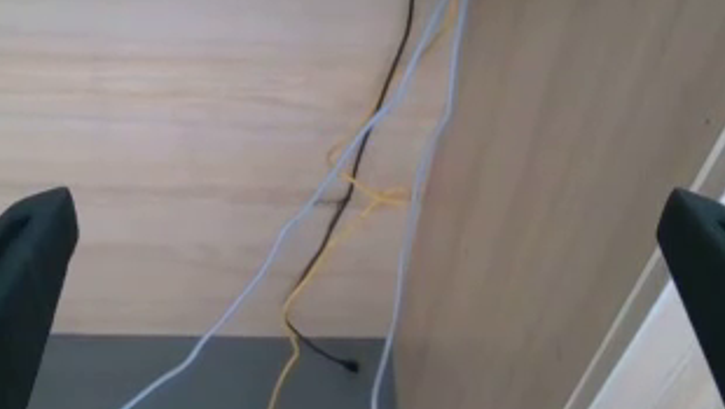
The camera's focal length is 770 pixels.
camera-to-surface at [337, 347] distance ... 1201 millimeters.
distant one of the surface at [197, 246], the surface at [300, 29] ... The surface at [197, 246].
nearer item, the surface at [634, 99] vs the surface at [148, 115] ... The surface at [634, 99].
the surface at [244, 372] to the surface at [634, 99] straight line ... 809 millimeters.
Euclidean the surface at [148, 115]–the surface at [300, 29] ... 211 millimeters.
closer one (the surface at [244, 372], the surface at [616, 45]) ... The surface at [616, 45].
